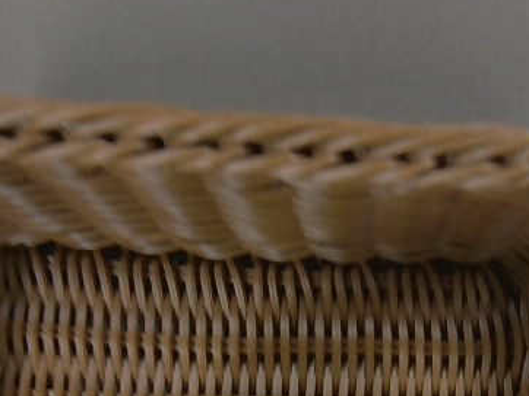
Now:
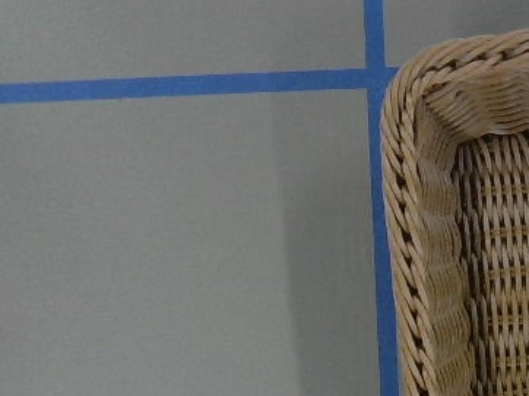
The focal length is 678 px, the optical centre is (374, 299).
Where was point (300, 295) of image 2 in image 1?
out of view
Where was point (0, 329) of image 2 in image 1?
out of view
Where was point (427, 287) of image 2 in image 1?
out of view
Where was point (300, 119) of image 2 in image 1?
out of view
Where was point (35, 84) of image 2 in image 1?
out of view
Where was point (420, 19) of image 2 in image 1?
out of view
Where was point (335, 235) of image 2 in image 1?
out of view
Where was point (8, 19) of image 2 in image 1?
out of view
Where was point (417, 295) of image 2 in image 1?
out of view
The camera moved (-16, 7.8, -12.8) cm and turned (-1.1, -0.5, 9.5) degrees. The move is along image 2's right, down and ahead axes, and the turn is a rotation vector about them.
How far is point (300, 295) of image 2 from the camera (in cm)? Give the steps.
Match in image 1: out of view, so can't triangulate
Estimated depth ≈ 35.7 cm
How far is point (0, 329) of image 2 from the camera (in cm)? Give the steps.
Match in image 1: out of view, so can't triangulate
Estimated depth ≈ 35.8 cm
